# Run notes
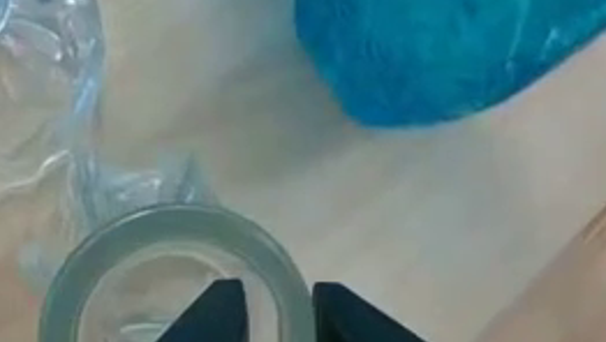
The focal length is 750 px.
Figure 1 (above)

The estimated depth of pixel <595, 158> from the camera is 28.0cm.
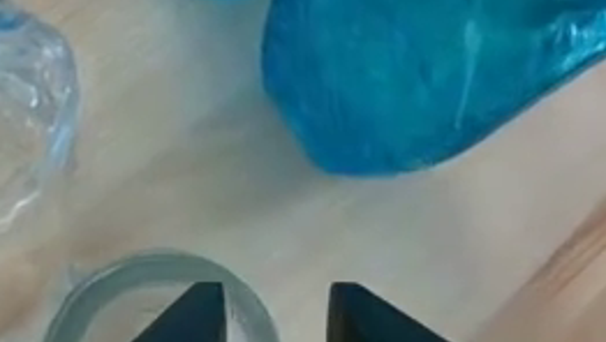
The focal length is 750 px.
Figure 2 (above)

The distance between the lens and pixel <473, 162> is 28.6cm.
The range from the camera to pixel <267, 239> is 25.1cm.
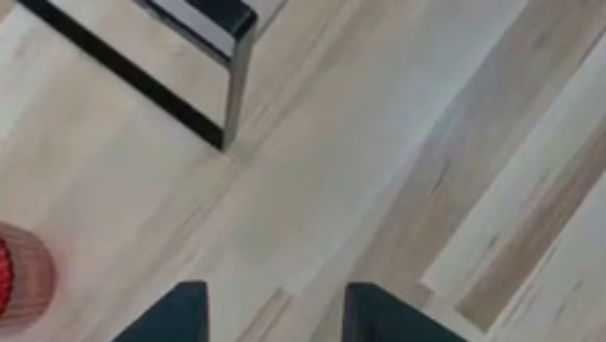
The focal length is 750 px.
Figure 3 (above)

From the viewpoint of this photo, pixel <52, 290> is 37.8cm away.
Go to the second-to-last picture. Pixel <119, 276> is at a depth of 23.0cm.
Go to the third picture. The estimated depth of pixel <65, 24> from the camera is 40.5cm.
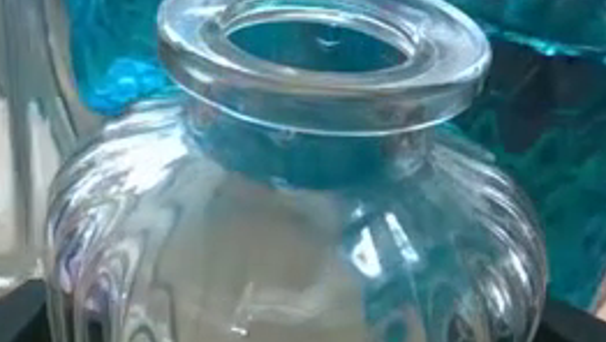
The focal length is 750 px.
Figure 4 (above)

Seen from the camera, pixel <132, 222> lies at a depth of 8.0cm.
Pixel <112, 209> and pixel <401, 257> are 3.2cm apart.
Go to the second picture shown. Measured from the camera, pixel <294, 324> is 24.7cm away.
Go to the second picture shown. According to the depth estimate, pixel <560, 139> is 30.2cm from the camera.
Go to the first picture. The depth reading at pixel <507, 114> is 27.2cm.
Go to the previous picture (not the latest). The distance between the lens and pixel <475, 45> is 43.1cm.
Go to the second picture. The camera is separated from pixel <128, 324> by 22.8cm.
